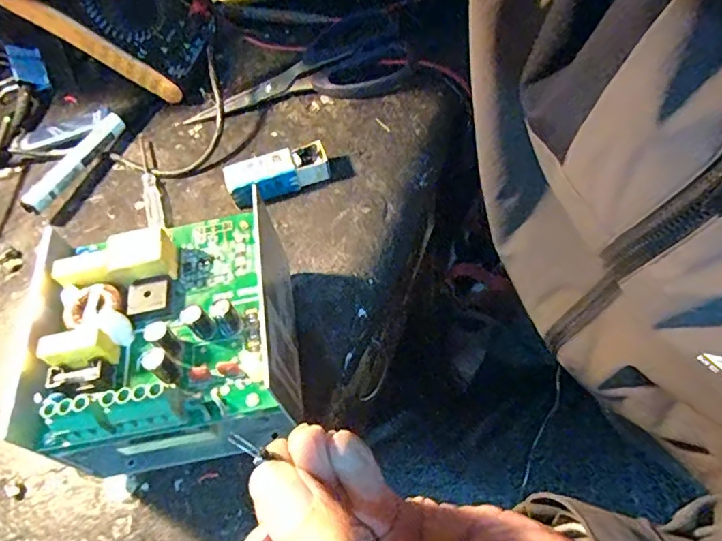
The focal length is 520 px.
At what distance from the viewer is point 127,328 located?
234 mm

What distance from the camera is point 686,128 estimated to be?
7.22 inches

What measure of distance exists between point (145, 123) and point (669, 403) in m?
0.426

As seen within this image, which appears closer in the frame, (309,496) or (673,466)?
(309,496)

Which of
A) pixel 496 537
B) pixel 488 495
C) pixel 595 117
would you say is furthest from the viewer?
pixel 488 495

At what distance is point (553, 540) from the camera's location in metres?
0.174

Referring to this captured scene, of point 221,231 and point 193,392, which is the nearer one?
point 193,392

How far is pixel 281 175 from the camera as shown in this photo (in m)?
0.342

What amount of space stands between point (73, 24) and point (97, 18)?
0.059 feet

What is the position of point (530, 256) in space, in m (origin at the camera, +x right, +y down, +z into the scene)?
(0.119, -0.010, 0.372)

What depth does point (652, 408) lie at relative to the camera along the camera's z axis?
1.164 feet

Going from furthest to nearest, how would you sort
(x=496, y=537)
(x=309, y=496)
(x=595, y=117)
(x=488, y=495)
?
(x=488, y=495)
(x=595, y=117)
(x=496, y=537)
(x=309, y=496)

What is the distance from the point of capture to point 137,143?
1.307 ft

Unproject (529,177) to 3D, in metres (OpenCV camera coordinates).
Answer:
(0.107, -0.059, 0.337)

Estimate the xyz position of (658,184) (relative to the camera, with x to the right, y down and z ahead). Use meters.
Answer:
(0.109, -0.031, 0.196)

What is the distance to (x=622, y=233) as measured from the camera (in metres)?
0.222

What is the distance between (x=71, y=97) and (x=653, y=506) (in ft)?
1.857

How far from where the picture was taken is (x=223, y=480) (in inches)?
10.28

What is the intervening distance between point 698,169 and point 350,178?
0.211 meters

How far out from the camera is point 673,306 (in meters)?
0.223

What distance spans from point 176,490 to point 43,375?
89mm

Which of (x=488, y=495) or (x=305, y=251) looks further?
(x=488, y=495)
